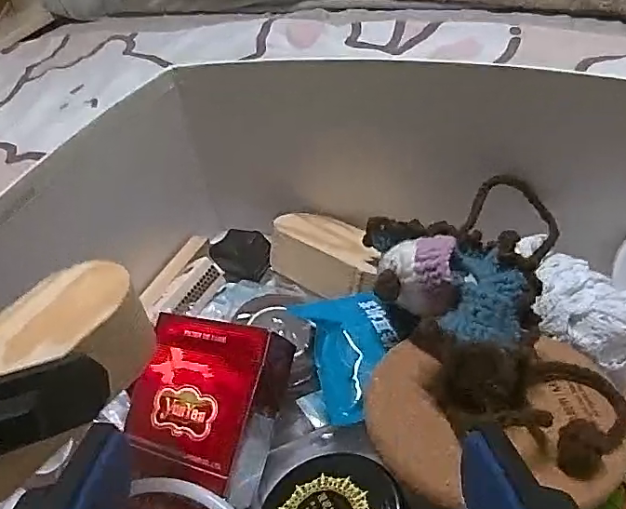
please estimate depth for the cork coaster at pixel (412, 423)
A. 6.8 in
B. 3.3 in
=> A.
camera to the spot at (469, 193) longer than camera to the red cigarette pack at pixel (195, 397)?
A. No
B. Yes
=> B.
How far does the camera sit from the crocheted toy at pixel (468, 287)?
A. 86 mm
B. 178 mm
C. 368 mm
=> B.
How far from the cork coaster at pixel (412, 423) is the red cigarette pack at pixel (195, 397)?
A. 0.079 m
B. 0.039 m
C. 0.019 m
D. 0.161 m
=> A.
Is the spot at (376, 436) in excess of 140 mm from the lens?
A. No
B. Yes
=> B.
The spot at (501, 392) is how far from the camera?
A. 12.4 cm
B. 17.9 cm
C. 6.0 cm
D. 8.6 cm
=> B.
